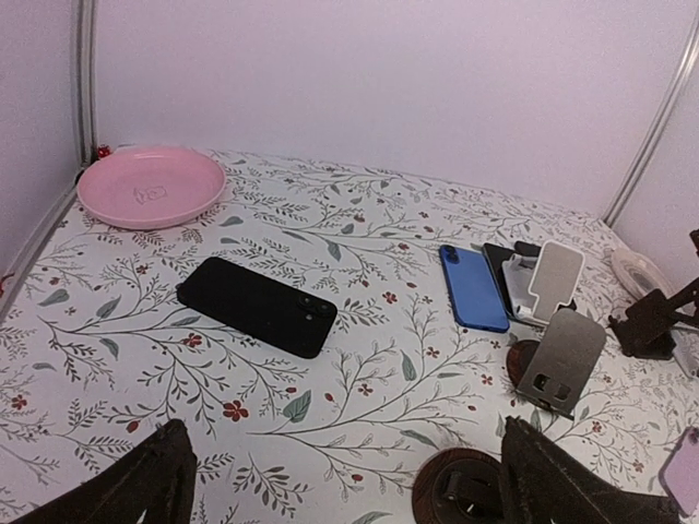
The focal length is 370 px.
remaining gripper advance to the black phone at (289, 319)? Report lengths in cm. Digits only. 21.6
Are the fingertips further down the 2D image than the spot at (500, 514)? Nope
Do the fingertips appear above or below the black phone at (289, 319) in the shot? Below
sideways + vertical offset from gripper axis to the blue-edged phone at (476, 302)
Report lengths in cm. 15.2 to the right, 14.1 down
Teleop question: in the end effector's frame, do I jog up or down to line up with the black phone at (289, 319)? down
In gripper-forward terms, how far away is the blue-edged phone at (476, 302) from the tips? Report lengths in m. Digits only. 0.293
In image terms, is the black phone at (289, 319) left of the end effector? Yep
